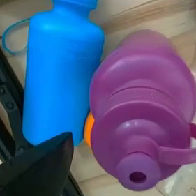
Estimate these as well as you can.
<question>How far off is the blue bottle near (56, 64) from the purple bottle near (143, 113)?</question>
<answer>5.6 inches</answer>
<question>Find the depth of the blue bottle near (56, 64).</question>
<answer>8.6 inches</answer>
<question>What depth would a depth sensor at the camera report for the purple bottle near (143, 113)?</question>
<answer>3.7 inches</answer>
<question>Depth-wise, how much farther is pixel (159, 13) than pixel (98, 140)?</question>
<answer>5.4 inches</answer>
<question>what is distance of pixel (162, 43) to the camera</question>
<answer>6.6 inches</answer>
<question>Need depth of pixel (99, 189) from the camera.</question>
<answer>13.7 inches</answer>
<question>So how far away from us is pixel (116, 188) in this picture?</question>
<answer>13.5 inches</answer>
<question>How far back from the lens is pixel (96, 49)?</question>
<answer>8.7 inches</answer>
